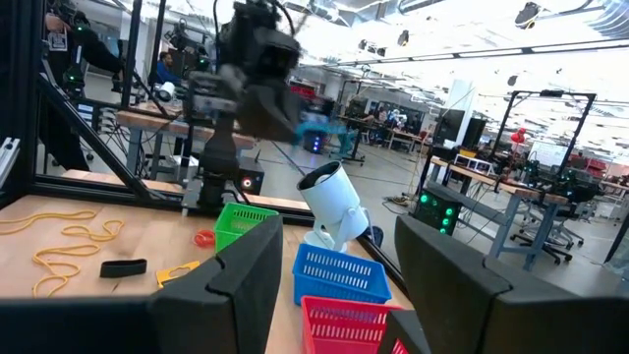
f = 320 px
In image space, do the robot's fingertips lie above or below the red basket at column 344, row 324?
above
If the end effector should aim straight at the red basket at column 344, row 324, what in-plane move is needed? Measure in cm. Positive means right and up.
(3.2, -28.7)
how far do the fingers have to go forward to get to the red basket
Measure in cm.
24.0
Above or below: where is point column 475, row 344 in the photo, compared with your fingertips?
below
